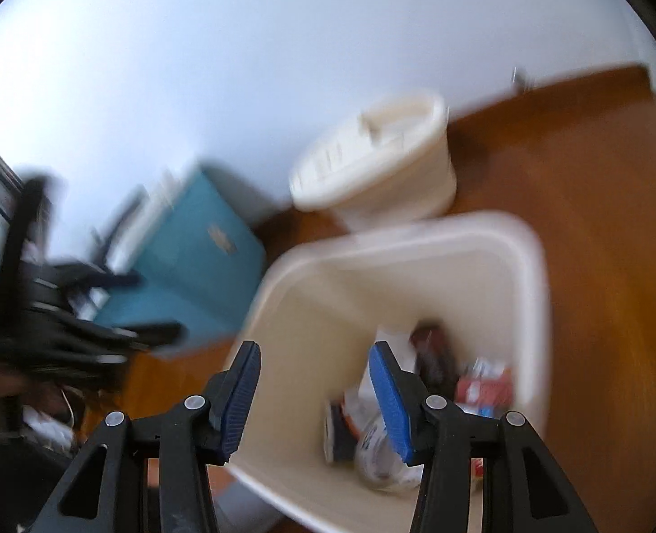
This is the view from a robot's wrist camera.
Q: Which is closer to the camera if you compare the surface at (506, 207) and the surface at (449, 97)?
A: The surface at (506, 207) is nearer the lens.
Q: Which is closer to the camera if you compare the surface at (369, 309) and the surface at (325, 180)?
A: The surface at (369, 309) is nearer the lens.
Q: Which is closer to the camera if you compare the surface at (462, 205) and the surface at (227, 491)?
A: The surface at (227, 491) is nearer the lens.
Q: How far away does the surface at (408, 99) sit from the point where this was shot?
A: The depth is 531 mm.
